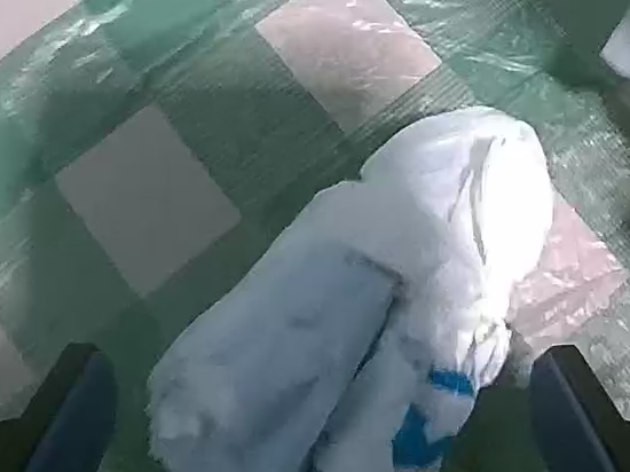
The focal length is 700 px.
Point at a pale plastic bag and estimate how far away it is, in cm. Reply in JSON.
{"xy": [307, 410], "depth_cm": 10.5}
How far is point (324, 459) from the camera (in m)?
0.106
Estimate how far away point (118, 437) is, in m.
0.141
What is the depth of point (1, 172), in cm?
15.4
